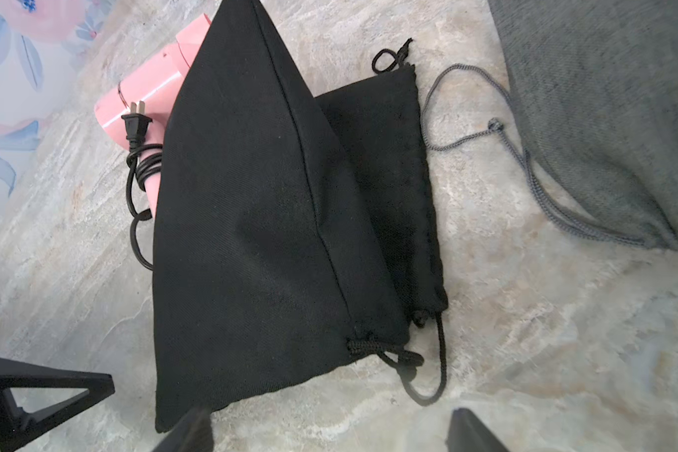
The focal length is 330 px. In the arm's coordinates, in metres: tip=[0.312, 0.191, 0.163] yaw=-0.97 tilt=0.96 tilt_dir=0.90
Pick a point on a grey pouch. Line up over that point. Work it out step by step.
Grey pouch: at (651, 91)
Spot straight below the gripper: (427, 411)
Error right in the image ≈ 0.145 m
Error up in the image ≈ 0.146 m
Image right, in the arm's axes = (cos(yaw), sin(yaw)) = (cos(-0.97), sin(-0.97)) = (0.565, -0.825)
Image up, in the arm's axes = (-sin(yaw), cos(yaw)) = (0.825, 0.565)
Move = error right · image right + error up · image up = 0.145 · (0.565, -0.825) + 0.146 · (0.825, 0.565) = (0.202, -0.037) m
New position = tip + move = (0.312, 0.191) + (0.202, -0.037) = (0.514, 0.154) m
Distance to move = √(0.202² + (-0.037)²) = 0.205 m
Lined up to begin with (within 0.02 m)? 0.205 ≥ 0.02, so no
